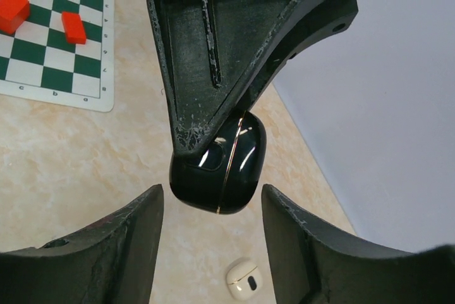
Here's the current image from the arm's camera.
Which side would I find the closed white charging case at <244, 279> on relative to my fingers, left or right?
right
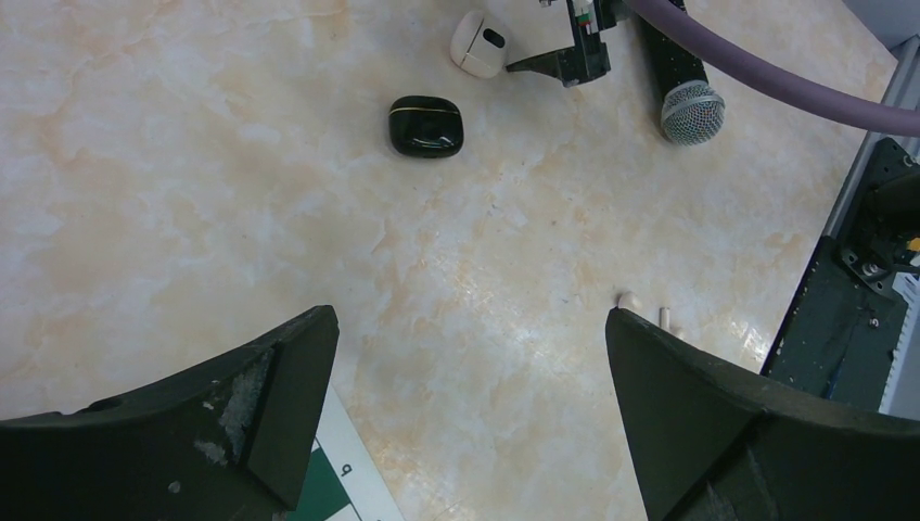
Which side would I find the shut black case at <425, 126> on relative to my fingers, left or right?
left
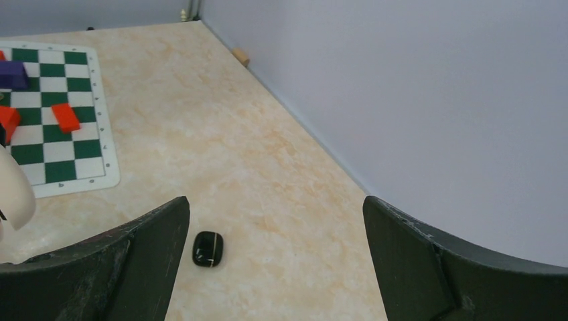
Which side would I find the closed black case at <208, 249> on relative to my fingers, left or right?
left
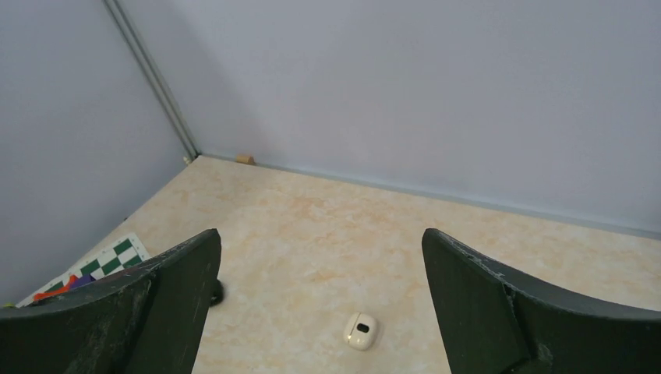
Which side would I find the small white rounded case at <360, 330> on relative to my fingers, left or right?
right
